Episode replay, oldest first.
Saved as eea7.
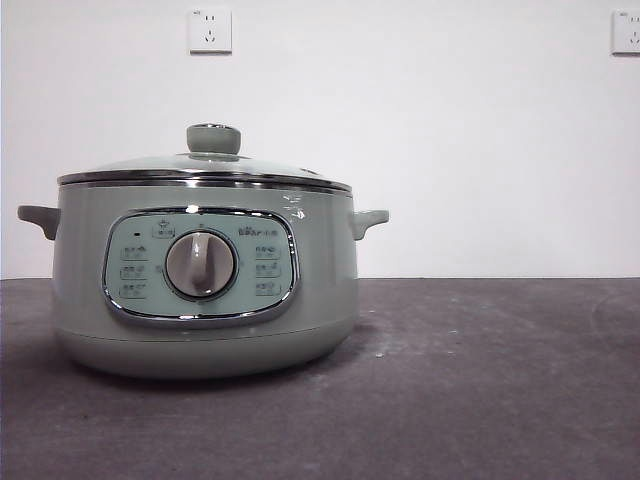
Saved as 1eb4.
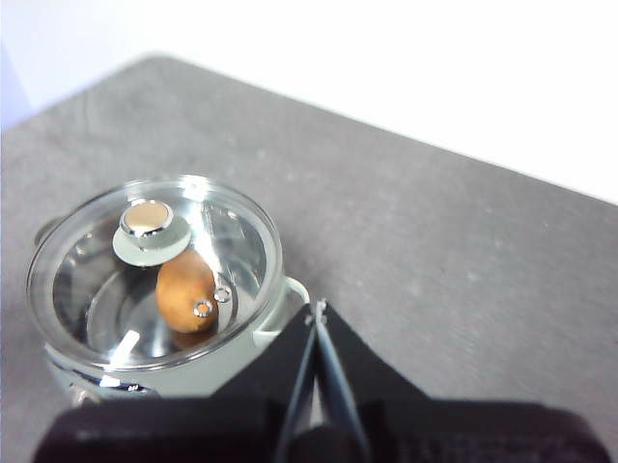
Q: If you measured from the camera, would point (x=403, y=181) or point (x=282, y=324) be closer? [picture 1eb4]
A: Point (x=282, y=324), I think.
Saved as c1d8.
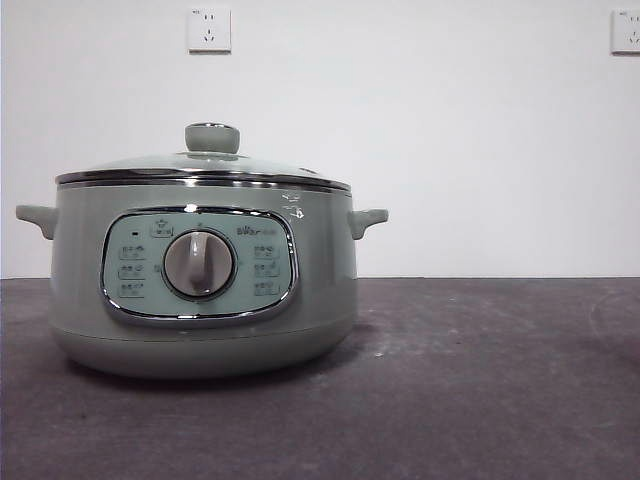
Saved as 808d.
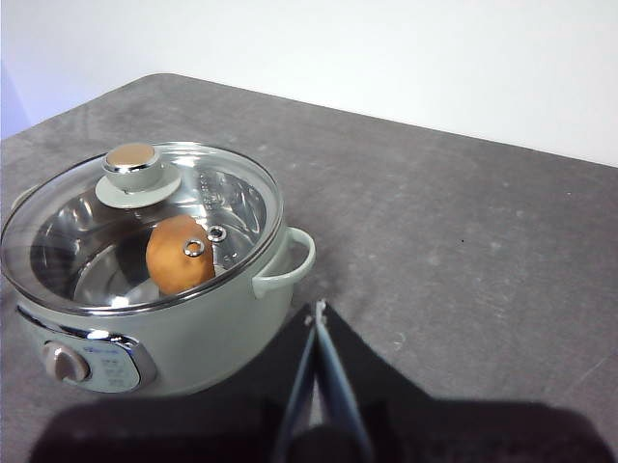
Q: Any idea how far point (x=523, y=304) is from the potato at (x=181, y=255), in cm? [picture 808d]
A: It's about 36.6 centimetres.
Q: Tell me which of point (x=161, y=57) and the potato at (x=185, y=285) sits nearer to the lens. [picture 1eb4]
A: The potato at (x=185, y=285) is nearer the lens.
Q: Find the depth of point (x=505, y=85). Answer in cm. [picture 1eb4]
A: About 70.6 centimetres.
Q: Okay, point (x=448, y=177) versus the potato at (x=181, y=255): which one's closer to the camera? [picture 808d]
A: The potato at (x=181, y=255) is nearer.
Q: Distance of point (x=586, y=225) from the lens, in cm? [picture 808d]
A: The camera is 58.3 centimetres from point (x=586, y=225).
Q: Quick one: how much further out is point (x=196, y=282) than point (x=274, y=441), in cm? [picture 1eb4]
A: Depth difference is 38.3 centimetres.
